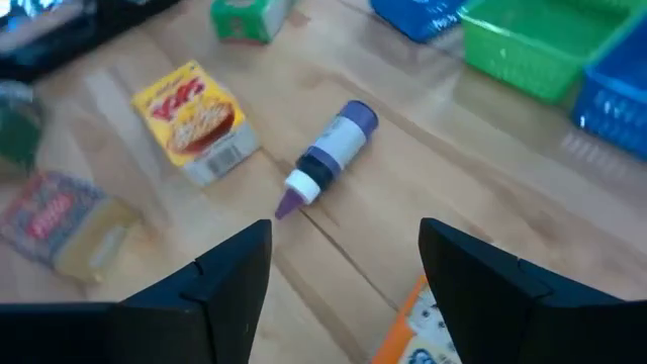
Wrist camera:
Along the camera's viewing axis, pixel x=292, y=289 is 0.241 m out.
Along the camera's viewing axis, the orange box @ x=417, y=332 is 0.179 m out.
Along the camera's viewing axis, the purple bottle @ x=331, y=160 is 0.260 m out.
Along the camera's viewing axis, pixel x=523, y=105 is 0.294 m out.
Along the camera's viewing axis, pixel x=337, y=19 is 0.401 m out.
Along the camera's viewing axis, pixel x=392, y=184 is 0.273 m out.
